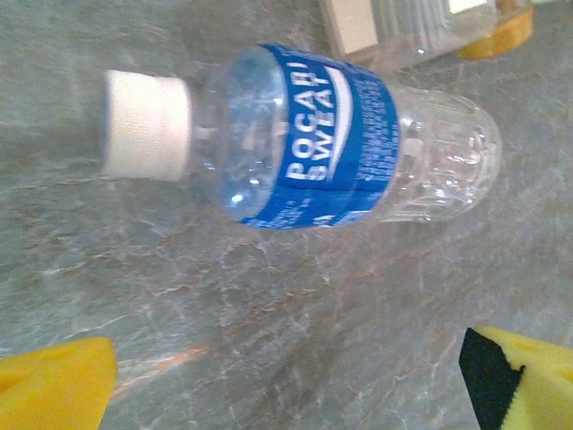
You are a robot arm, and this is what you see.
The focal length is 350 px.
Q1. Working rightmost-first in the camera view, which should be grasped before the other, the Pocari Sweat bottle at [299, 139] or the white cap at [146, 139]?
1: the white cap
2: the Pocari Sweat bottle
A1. 2

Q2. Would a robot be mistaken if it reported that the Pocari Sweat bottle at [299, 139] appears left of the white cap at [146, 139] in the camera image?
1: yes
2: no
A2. 1

